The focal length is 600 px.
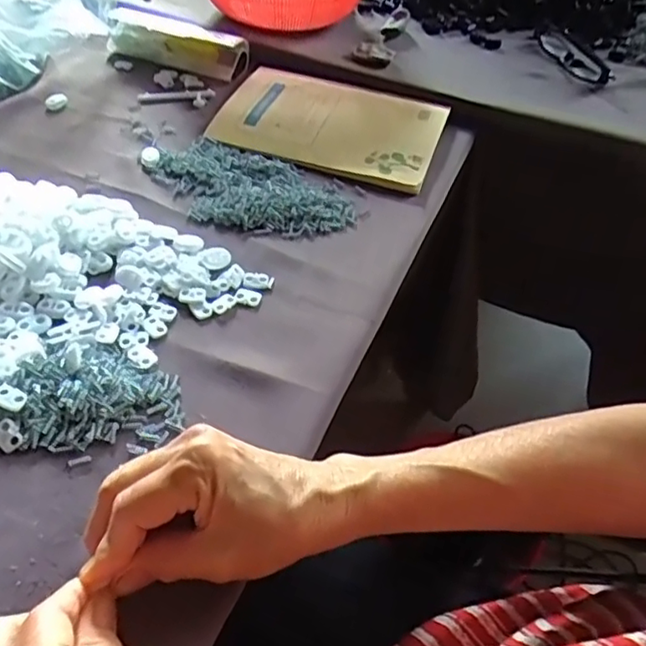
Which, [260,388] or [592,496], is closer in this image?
[592,496]

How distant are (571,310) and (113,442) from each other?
623mm

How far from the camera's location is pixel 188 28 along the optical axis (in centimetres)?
65.0

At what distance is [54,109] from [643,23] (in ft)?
2.291

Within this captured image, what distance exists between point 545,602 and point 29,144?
0.547 meters

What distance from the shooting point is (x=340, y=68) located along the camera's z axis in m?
0.657

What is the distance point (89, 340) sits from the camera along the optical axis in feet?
1.264

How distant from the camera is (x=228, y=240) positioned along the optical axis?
46.6 cm

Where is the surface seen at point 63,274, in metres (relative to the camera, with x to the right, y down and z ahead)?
(-0.180, -0.034, 0.419)

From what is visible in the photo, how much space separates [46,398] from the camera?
13.84 inches

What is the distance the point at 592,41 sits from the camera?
727 millimetres

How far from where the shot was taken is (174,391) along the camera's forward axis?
0.370 meters

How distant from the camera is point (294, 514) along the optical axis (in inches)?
10.76

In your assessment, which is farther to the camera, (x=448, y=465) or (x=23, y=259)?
(x=23, y=259)

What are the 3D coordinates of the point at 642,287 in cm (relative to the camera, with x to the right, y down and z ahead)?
(37.6, -4.2, 71.1)

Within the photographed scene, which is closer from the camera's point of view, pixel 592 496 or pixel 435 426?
pixel 592 496

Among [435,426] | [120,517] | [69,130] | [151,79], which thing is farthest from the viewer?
[435,426]

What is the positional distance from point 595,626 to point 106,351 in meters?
0.327

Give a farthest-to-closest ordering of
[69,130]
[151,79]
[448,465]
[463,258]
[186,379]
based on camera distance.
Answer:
[463,258] > [151,79] > [69,130] > [186,379] > [448,465]

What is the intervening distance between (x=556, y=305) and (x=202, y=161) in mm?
491

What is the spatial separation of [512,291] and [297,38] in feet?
1.347

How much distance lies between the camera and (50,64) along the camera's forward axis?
0.658m

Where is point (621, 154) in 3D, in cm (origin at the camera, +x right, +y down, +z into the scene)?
(28.8, -16.3, 58.3)
